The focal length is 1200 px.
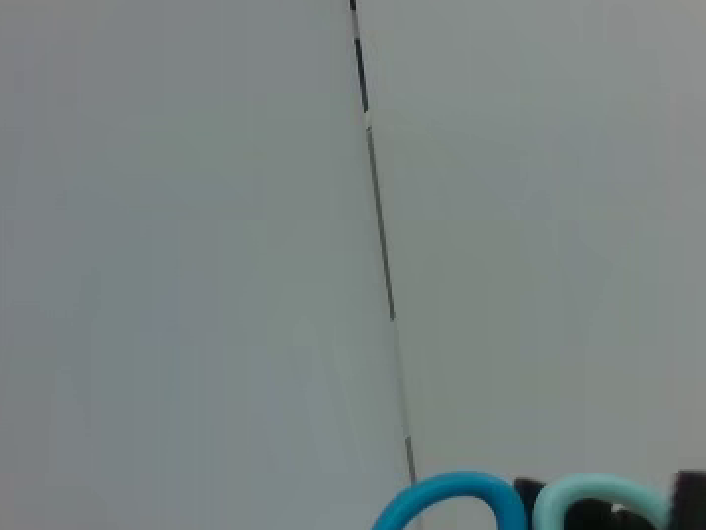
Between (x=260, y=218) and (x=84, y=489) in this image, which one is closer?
(x=84, y=489)

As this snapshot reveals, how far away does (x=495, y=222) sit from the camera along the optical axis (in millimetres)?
721

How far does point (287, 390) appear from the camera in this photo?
635 mm

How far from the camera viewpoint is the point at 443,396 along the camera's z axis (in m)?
0.742

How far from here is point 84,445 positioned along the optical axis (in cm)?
48.7

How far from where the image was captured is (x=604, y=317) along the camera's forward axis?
70.0 cm

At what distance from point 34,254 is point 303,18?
0.274 meters

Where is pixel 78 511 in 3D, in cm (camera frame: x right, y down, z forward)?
(-11.2, 10.0, 48.0)

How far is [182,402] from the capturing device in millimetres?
551

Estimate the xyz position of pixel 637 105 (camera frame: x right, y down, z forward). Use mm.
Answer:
(155, -87, 685)

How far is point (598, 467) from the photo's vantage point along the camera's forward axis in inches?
27.84

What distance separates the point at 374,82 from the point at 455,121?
5.8 centimetres

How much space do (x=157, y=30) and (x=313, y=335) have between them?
192mm

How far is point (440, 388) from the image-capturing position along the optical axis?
74.3 centimetres

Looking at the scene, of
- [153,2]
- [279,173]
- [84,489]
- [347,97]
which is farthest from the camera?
[347,97]

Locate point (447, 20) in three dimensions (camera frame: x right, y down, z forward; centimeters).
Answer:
(5.5, -14.3, 72.4)

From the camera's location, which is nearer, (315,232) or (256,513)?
(256,513)

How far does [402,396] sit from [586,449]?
11.5 centimetres

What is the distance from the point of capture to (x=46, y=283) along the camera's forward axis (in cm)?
47.9

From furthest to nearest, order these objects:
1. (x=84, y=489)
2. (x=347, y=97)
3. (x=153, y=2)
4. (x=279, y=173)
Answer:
(x=347, y=97) > (x=279, y=173) > (x=153, y=2) > (x=84, y=489)

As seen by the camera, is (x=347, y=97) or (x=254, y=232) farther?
(x=347, y=97)

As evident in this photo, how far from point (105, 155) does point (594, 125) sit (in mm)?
299

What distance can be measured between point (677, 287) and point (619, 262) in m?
0.034
